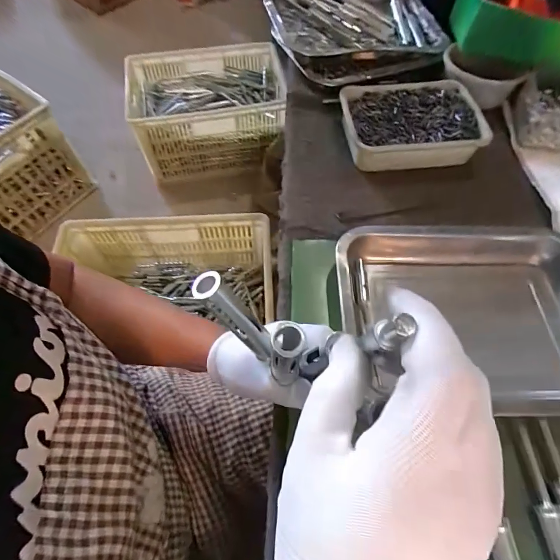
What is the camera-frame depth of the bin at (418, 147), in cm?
48.0
